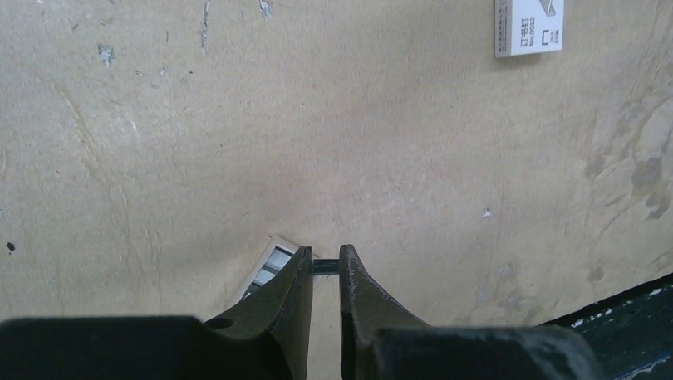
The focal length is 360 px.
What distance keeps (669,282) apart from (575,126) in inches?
6.31

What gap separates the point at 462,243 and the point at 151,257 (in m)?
0.172

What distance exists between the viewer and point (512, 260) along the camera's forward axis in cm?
22.6

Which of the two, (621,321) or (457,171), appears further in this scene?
(621,321)

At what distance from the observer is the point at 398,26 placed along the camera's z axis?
17.6 centimetres

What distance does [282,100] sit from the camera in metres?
0.174

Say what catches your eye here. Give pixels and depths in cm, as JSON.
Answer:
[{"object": "white box", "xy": [528, 22], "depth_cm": 17.3}]

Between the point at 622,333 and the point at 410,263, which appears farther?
the point at 622,333

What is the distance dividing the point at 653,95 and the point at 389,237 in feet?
0.627

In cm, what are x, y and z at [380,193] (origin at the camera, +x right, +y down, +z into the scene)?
(2.5, 0.2, 19.6)

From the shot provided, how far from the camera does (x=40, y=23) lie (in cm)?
14.8

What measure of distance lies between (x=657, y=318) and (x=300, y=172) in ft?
0.971

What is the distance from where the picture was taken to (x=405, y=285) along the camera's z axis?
0.214 meters

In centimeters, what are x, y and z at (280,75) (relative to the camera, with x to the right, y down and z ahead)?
(-2.7, -5.4, 17.1)

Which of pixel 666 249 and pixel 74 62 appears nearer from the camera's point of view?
pixel 74 62

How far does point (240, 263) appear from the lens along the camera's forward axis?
0.621 feet

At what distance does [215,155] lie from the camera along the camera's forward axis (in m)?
0.173

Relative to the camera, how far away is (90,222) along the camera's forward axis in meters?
0.170
